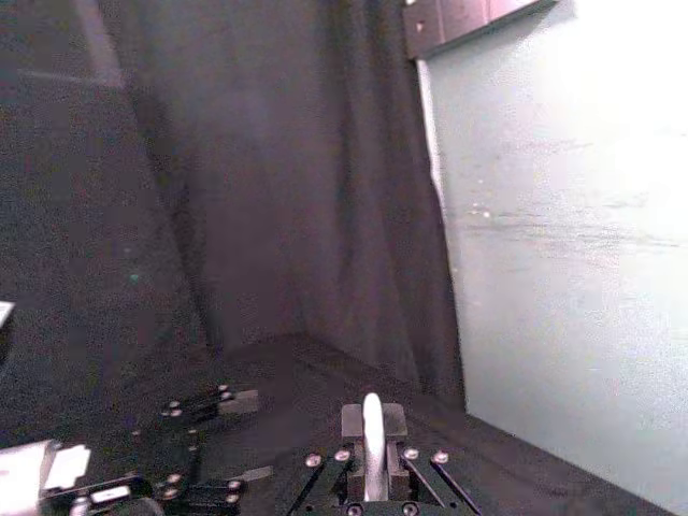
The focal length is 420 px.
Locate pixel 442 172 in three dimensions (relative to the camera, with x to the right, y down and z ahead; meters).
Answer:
(0.191, -0.166, 0.815)

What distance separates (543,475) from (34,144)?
2.478ft

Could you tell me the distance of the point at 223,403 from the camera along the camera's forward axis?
36.2 cm

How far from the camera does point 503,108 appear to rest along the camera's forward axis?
677 mm

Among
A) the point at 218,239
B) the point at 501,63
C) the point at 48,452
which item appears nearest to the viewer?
the point at 48,452

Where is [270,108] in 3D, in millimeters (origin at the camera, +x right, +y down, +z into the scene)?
(-128, -264, 739)

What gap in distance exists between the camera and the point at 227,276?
774 mm

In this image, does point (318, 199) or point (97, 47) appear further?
point (318, 199)

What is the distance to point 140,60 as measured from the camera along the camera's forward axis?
0.646 meters

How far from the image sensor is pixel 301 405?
56.7cm

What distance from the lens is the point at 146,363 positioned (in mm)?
725

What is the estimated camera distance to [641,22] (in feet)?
1.661

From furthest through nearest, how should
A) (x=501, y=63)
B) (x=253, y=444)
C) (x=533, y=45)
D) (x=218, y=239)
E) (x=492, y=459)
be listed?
(x=218, y=239)
(x=501, y=63)
(x=533, y=45)
(x=253, y=444)
(x=492, y=459)

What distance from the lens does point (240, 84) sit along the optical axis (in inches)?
28.11

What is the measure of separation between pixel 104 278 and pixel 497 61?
2.343 ft

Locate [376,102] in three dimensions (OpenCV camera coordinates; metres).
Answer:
(0.061, -0.287, 0.776)

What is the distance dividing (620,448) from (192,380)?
0.696 m

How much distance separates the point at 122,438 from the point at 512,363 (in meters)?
0.680

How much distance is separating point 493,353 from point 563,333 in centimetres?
16.0

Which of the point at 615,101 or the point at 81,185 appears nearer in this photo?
the point at 615,101

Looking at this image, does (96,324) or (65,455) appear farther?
(96,324)

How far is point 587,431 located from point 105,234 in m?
0.849

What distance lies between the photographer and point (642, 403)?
2.021 ft
